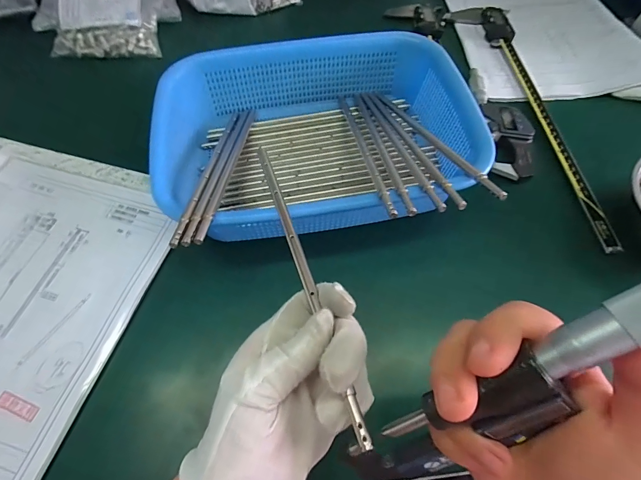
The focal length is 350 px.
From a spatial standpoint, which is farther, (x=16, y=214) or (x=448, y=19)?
(x=448, y=19)

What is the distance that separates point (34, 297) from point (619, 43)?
0.699m

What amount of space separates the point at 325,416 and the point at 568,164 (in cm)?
36.5

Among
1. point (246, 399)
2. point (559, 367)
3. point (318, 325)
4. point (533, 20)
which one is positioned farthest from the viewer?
point (533, 20)

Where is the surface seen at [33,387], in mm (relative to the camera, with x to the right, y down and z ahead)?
(-220, 114, 270)

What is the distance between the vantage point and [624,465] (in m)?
0.136

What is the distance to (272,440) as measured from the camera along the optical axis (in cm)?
16.8

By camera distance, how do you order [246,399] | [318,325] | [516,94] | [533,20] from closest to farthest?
[246,399] < [318,325] < [516,94] < [533,20]

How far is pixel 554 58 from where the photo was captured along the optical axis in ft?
1.457

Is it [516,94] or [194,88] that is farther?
[516,94]

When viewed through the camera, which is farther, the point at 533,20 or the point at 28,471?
the point at 533,20

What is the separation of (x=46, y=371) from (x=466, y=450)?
1.004 ft

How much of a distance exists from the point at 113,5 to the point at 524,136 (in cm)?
51.7

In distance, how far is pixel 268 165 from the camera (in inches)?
11.06

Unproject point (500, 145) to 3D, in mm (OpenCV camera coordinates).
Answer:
(189, -100, 370)

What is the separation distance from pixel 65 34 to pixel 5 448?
45.9cm

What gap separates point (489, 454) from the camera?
0.151 m

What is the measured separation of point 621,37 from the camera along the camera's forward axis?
17.40 inches

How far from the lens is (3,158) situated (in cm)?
37.7

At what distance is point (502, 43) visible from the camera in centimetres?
45.0

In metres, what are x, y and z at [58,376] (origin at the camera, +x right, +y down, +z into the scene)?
(-0.205, 0.107, 0.275)

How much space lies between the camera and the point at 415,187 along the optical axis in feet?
0.915

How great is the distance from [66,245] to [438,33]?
1.647 ft
